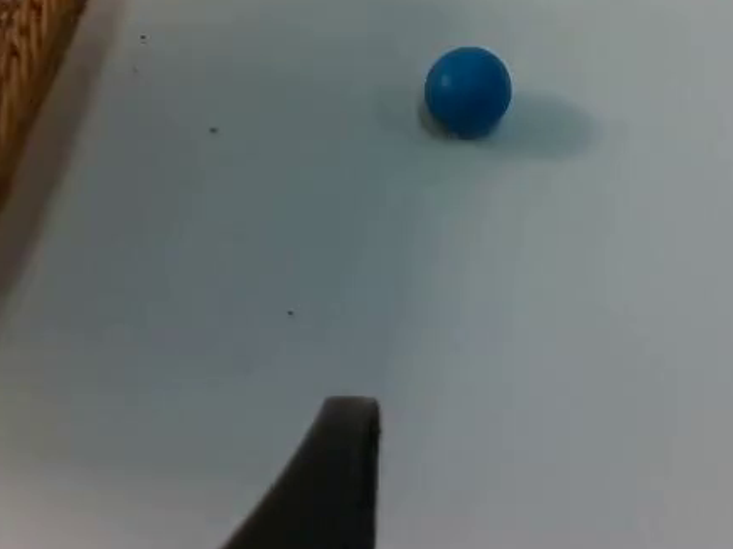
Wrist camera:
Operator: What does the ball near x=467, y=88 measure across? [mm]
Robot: 44
